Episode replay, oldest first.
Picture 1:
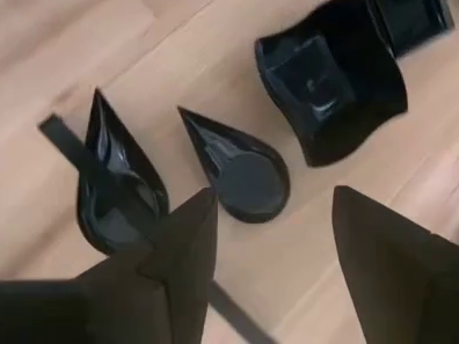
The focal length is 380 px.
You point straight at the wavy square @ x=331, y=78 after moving 0.046 m to the right and 0.008 m up.
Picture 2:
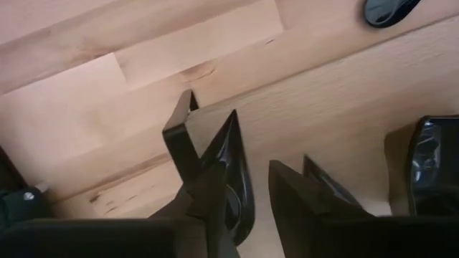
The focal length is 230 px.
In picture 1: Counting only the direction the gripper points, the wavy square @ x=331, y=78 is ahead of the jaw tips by 0.141 m.
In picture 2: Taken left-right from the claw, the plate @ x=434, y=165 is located 0.108 m to the right.
